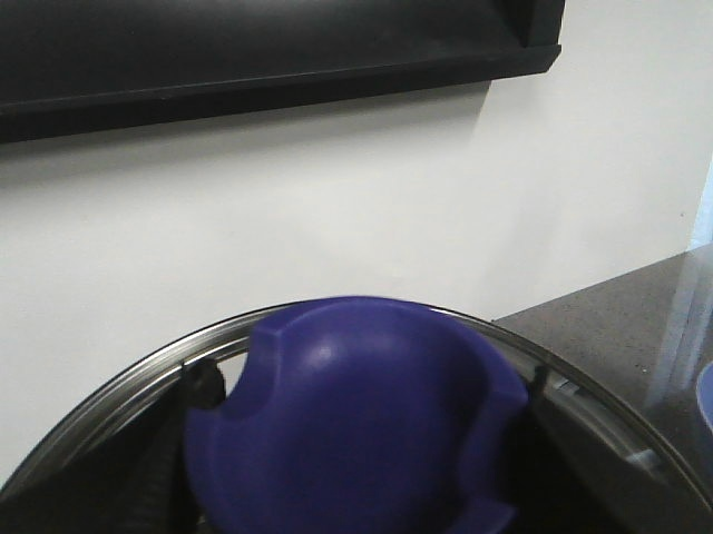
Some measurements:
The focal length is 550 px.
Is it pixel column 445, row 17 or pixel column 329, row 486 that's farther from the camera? pixel column 445, row 17
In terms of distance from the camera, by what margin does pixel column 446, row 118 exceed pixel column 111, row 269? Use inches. approximately 4 inches
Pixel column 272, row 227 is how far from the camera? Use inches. approximately 19 inches
